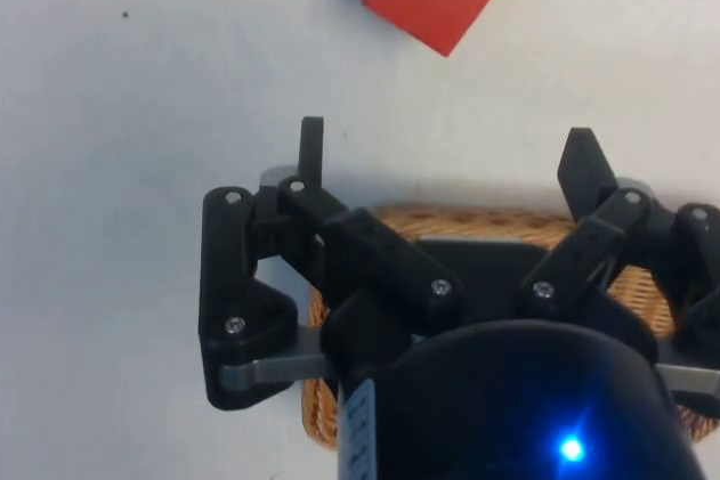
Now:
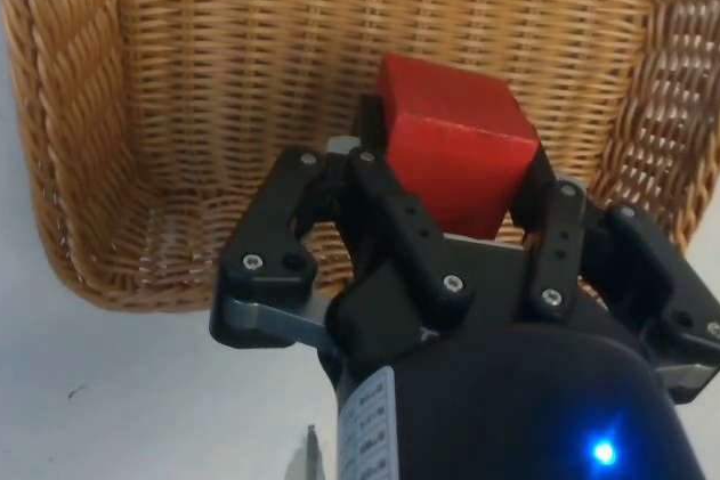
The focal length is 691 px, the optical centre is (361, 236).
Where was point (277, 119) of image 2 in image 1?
hidden
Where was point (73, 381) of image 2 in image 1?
[275, 469]
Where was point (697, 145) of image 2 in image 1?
out of view
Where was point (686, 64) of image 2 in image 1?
out of view
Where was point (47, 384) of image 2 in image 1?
[258, 470]
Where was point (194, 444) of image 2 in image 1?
out of view
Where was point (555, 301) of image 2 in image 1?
moved
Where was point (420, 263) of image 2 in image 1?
moved
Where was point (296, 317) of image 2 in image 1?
moved
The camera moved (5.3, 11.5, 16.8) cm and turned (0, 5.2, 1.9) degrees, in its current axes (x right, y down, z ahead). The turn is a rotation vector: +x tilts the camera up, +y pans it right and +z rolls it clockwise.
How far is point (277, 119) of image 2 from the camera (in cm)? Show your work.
Match in image 1: hidden, so can't triangulate
Depth ≈ 32.2 cm
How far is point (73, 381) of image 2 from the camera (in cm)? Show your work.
Match in image 1: (275, 469)
Lens distortion: small
With the camera's turn undone = (275, 469) rotated by (0, -5.2, -1.9) degrees = (218, 476)
Disparity in x = 218 − 73 = 145 px
Pixels from centre = 218 − 361 = -143 px
Depth = (focal length × move right − pixels from centre × move ahead) ÷ disparity = (691 × 5.3 − (-143) × 16.8) ÷ 145 = (3662.3 − (-2402.4)) ÷ 145 = 6064.7 ÷ 145 = 41.8 cm
